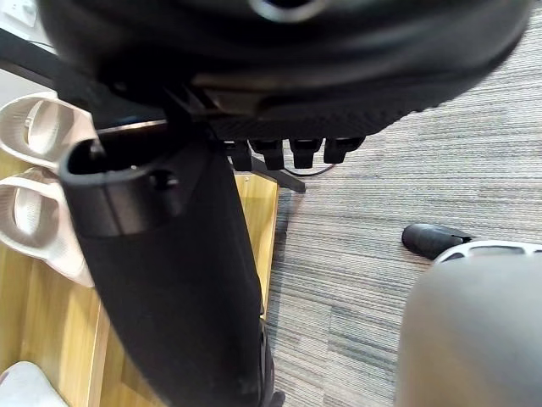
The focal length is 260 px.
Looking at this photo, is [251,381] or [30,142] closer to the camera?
[251,381]

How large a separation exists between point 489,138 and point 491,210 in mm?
139

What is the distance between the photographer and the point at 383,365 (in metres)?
0.532

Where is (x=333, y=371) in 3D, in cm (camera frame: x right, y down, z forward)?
(13.0, 37.4, 57.9)

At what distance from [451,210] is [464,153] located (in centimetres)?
11.5

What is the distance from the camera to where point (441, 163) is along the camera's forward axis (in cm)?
52.1

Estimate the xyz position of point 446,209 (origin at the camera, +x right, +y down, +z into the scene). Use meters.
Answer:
(0.339, 0.005, 0.508)

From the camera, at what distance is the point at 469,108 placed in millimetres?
509

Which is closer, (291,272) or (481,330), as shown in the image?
(481,330)

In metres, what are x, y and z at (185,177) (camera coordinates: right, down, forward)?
(-0.019, -0.006, 0.053)

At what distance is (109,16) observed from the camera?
0.120 feet

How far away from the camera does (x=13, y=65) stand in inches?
7.34

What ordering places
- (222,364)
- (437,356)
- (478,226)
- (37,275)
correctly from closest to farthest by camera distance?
(222,364), (437,356), (37,275), (478,226)

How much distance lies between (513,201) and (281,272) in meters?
0.502

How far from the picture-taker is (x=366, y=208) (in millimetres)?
585

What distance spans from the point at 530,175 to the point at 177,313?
2.048 ft

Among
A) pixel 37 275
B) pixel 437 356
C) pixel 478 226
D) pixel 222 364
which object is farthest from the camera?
pixel 478 226

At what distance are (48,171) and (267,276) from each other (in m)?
0.433

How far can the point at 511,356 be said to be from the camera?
12.1cm

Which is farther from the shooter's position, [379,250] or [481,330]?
[379,250]

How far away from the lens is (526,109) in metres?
0.465

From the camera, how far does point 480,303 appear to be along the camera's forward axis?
11.2cm
